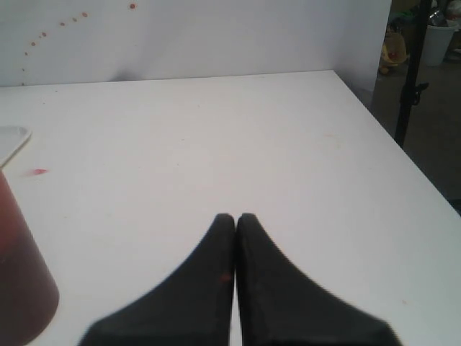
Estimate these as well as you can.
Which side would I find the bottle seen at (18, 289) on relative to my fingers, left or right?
Left.
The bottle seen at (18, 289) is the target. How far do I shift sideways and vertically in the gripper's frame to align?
Left by 14.9 centimetres, then down by 10.0 centimetres.
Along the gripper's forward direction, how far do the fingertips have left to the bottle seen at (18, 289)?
~10.6 centimetres.
